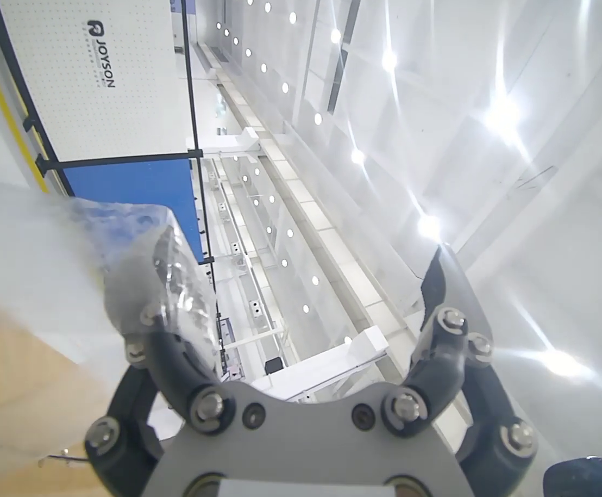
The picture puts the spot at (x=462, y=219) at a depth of 16.3 feet.
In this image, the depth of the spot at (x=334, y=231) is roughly 26.2 feet.
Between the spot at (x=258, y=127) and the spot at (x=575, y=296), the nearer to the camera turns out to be the spot at (x=575, y=296).
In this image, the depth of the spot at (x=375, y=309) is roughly 22.2 feet.
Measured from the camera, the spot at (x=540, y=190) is 12.7 feet away.
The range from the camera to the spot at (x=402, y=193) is 19.4 feet.
